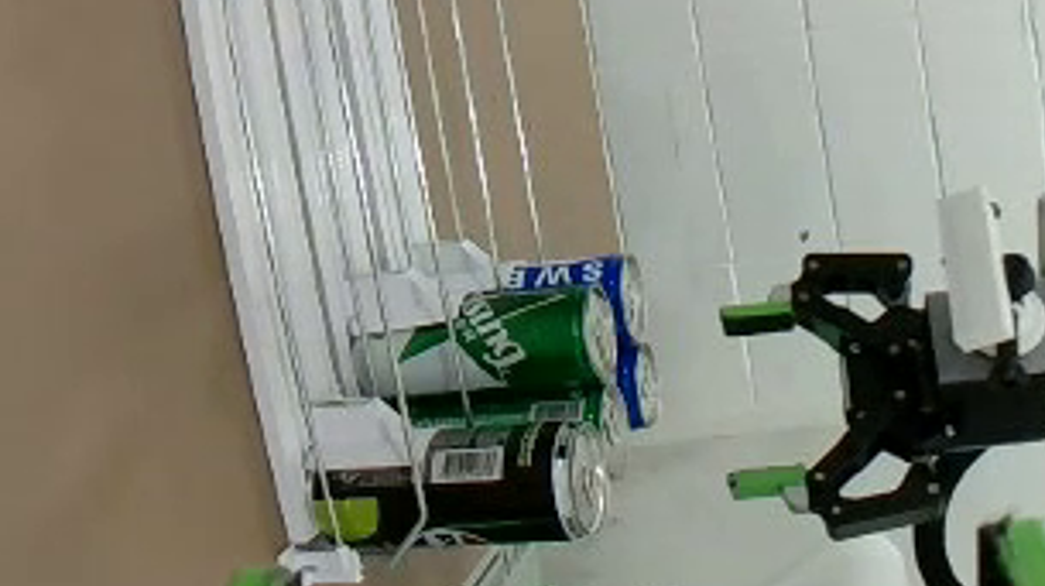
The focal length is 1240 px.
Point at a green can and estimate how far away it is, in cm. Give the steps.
Position in the image: (543, 344)
Edge pixels: (354, 349), (614, 340)
Apparent size = sqrt((614 - 354)**2 + (349 - 340)**2) = 260 px
Actual size ~ 14.0 cm
Depth = focal length * actual size / apparent size = 1240 * 14.0 / 260 = 66.8 cm
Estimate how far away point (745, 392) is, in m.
2.154
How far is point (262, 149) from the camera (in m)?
0.579
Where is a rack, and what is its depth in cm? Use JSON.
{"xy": [354, 70], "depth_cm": 69.0}
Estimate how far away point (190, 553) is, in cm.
48.4
